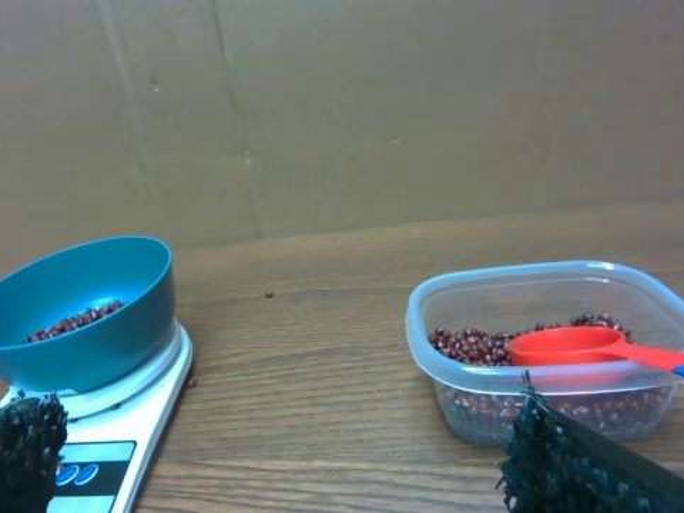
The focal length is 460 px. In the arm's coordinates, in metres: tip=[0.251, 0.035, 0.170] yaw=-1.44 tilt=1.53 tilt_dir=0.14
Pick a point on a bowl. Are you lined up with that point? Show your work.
Bowl: pixel (70, 317)
Spot straight below the gripper: below the image
Offset right in the image ≈ -0.239 m
Offset up in the image ≈ 0.294 m
Image right, in the arm's axes = (cos(yaw), sin(yaw)) = (cos(-1.44), sin(-1.44)) = (0.130, -0.991)
Image up, in the arm's axes = (-sin(yaw), cos(yaw)) = (0.991, 0.130)
Move = offset right * image right + offset up * image up = -0.239 * (0.130, -0.991) + 0.294 * (0.991, 0.130) = (0.260, 0.275) m
Goal = tip + move = (0.251, 0.035) + (0.260, 0.275) = (0.511, 0.310) m
Distance to move = sqrt(0.260^2 + 0.275^2) = 0.378 m
Lined up (within 0.02 m)? 0.378 >= 0.02, so no
